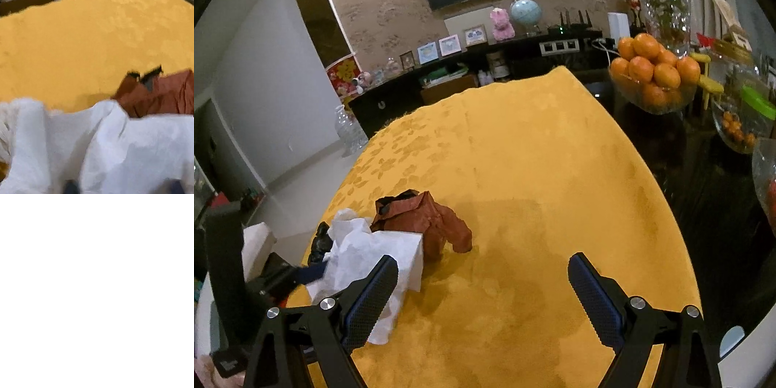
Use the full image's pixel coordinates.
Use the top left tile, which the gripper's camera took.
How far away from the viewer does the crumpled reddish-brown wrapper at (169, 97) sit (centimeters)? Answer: 14.2 cm or so.
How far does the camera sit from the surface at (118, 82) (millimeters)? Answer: I'd estimate 238 mm.
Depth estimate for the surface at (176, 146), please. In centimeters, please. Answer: The surface at (176, 146) sits about 10.6 cm away.
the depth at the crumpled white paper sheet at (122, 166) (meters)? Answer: It's about 0.097 m away.
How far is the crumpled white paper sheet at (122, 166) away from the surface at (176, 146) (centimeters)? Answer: 3.4 cm or so.
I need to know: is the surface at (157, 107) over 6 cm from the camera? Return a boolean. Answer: True
